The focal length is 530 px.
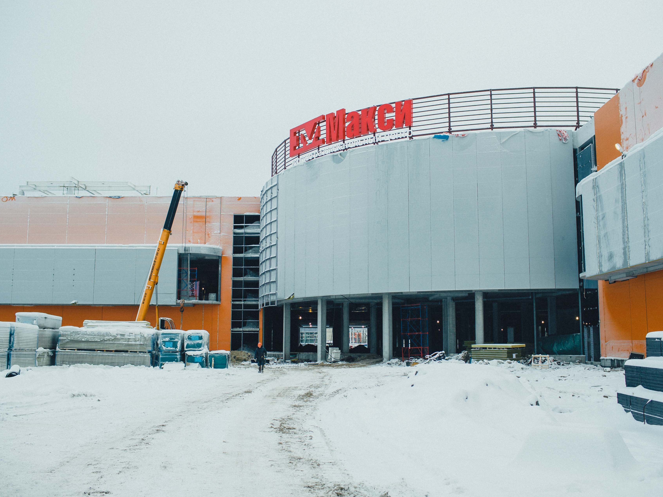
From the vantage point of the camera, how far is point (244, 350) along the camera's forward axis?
43.3m

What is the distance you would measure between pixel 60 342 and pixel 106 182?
25289 millimetres

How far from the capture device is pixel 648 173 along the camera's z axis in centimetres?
1754

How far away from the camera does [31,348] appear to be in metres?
22.4

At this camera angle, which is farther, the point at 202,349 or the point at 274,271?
the point at 274,271

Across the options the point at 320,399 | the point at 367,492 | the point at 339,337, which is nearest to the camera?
the point at 367,492

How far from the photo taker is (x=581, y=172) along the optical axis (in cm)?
2821

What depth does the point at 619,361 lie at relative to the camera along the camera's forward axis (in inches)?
908

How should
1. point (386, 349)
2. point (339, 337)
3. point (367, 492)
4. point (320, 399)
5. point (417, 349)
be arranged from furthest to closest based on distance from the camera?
point (339, 337) > point (417, 349) > point (386, 349) > point (320, 399) > point (367, 492)

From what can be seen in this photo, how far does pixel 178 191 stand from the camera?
31.8 m

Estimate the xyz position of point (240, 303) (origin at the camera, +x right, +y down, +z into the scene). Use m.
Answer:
(-7.36, 4.44, 43.28)

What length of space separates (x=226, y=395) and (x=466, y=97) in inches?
927

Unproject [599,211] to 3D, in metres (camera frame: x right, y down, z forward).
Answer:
(10.71, -1.47, 21.11)

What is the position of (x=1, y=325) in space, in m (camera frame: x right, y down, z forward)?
(-12.21, 2.85, 19.95)

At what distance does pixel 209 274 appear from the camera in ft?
153

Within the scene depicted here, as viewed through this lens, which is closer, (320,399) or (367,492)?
(367,492)

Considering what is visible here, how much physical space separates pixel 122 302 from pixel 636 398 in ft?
124

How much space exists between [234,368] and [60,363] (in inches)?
340

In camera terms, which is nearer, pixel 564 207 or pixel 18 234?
pixel 564 207

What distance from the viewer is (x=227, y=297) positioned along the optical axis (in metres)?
43.3

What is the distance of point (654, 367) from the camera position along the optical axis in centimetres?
949

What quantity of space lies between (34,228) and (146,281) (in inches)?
543

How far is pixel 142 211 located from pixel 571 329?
34.7 meters
